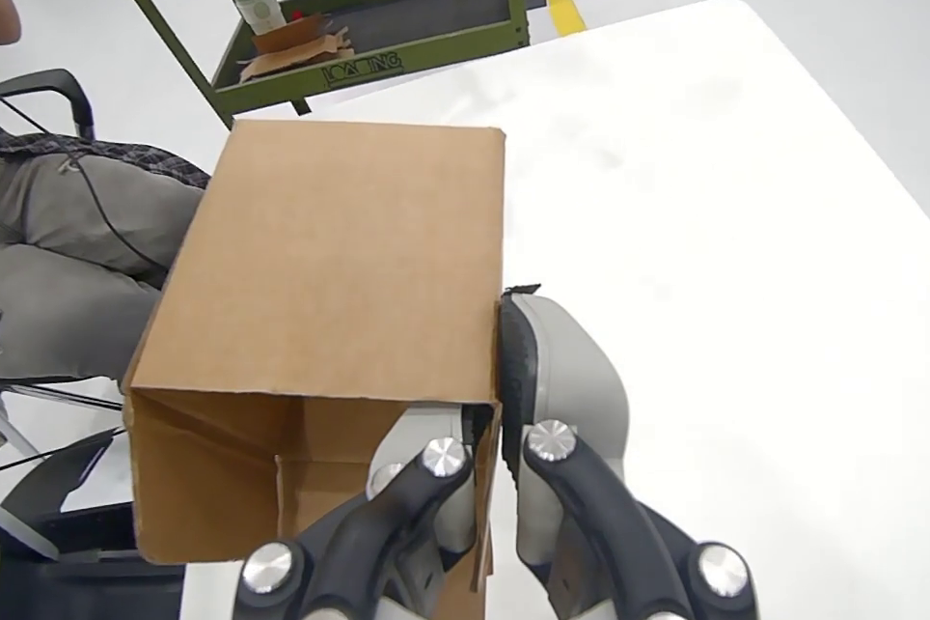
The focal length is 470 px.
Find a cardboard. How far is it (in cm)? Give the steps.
Position in the image: (332, 292)
Edges: (134, 362), (496, 380)
Apparent size = sqrt((496 - 134)^2 + (380 - 362)^2) = 362 px
Actual size ≈ 7.9 cm
Depth = focal length * actual size / apparent size = 470 * 7.9 / 362 = 10.3 cm
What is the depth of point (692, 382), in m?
0.32
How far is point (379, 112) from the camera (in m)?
0.54
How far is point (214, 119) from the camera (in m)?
1.62
